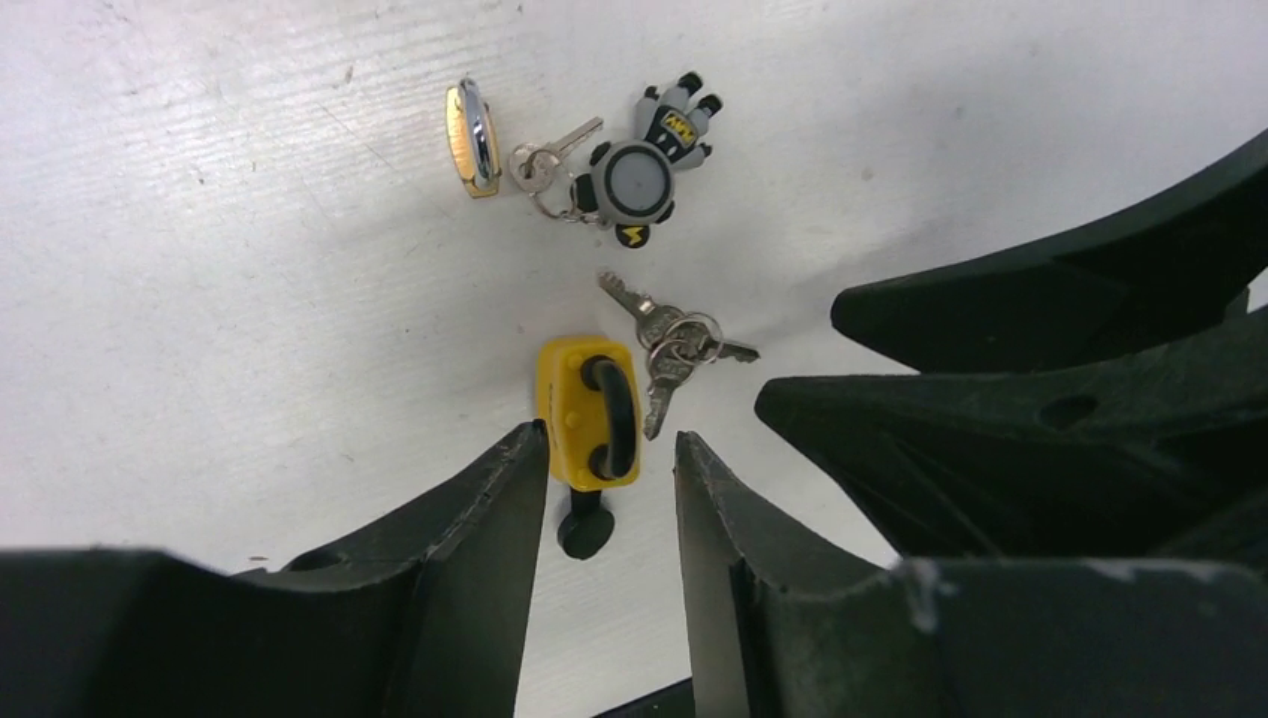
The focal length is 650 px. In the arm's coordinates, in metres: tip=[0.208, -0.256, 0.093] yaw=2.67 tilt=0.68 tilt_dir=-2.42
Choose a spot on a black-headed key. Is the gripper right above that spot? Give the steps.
Black-headed key: at (583, 533)
Going straight down, the gripper lands at: (569, 384)
Error right in the picture ≈ 0.009 m
Error up in the picture ≈ -0.067 m
Picture right, in the arm's axes = (cos(yaw), sin(yaw)) = (cos(2.67), sin(2.67)) = (-0.891, 0.454)
Picture up, in the arm's axes = (-sin(yaw), cos(yaw)) = (-0.454, -0.891)
Move = error right × picture right + error up × picture up = 0.009 × (-0.891, 0.454) + (-0.067) × (-0.454, -0.891) = (0.022, 0.064) m
New position = tip + move = (0.208, -0.256) + (0.022, 0.064) = (0.230, -0.192) m
Distance to move = √(0.022² + 0.064²) = 0.068 m
Lined up (within 0.02 m)? 0.068 ≥ 0.02, so no
